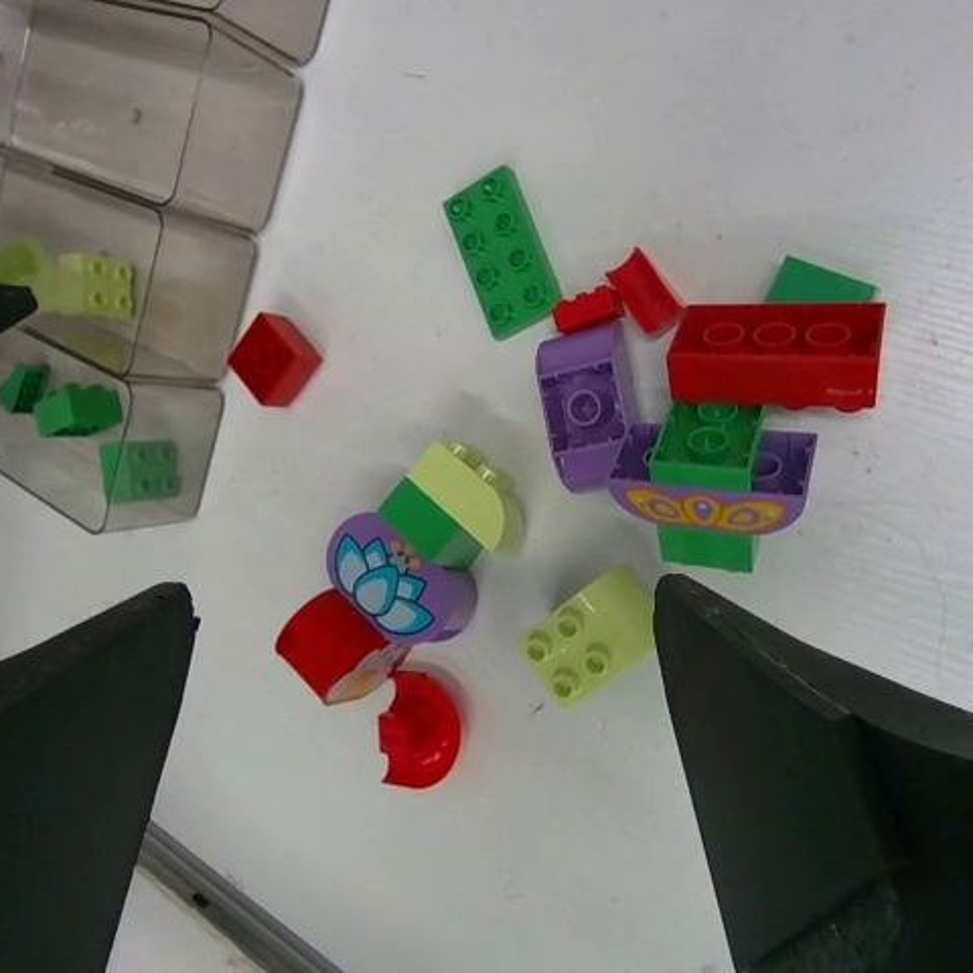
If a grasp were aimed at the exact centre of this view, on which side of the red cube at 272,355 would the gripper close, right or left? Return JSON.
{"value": "right"}
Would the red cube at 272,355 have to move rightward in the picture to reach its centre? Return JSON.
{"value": "yes"}
